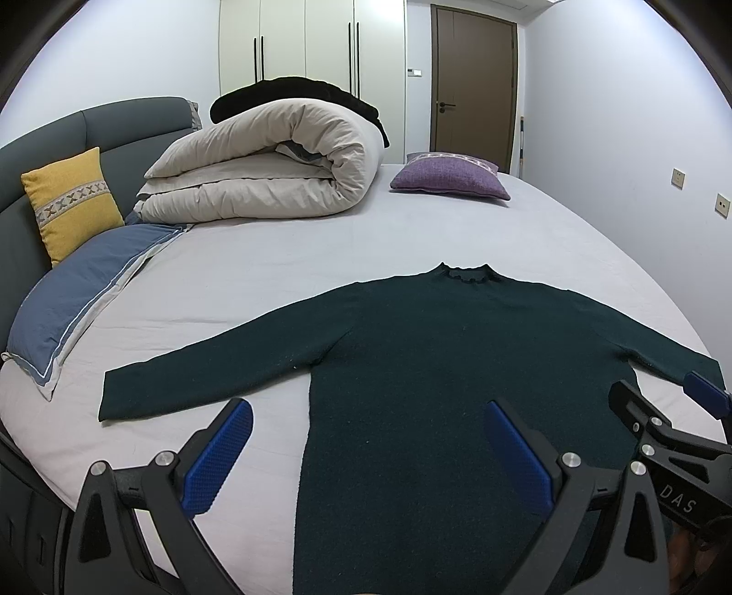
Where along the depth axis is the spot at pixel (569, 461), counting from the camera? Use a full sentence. Seen from the camera, the spot at pixel (569, 461) lies at a depth of 0.063 meters.
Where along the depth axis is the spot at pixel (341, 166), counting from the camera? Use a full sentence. Seen from the camera, the spot at pixel (341, 166) lies at a depth of 0.652 meters.
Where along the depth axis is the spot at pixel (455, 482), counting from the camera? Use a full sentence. Seen from the camera, the spot at pixel (455, 482) lies at a depth of 0.211 meters.
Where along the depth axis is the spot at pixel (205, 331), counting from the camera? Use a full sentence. Seen from the camera, the spot at pixel (205, 331) lies at a depth of 0.394 meters.
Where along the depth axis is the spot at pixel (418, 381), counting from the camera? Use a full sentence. Seen from the camera, the spot at pixel (418, 381) lies at a depth of 0.310 meters.
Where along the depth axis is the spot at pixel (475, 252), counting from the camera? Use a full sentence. Seen from the camera, the spot at pixel (475, 252) lies at a depth of 0.568 meters.
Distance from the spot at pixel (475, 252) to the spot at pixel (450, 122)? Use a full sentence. A straight line from the spot at pixel (450, 122) to the spot at pixel (475, 252) would be 2.751 meters long.
